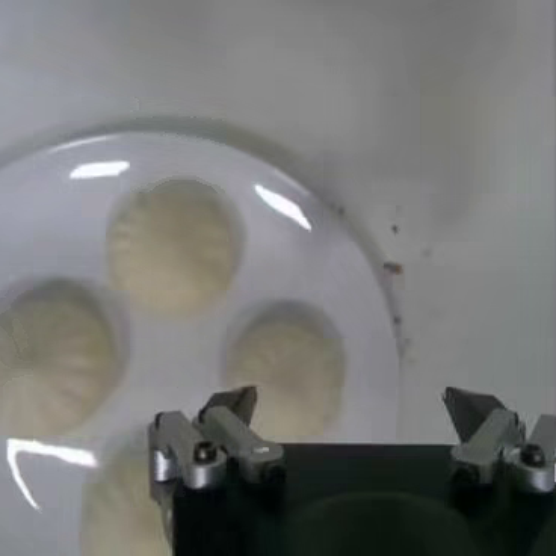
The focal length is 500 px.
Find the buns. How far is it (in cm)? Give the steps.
Position in the image: (176, 242)
Edge pixels: (174, 179), (174, 316)
Size in the image = 316 - 179 = 137 px
True size ≈ 8.5 cm
Distance from the camera = focal length · true size / size in the image = 500 · 8.5 / 137 = 31.0 cm
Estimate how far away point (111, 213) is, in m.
0.298
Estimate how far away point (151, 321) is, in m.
0.309
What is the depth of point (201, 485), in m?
0.141
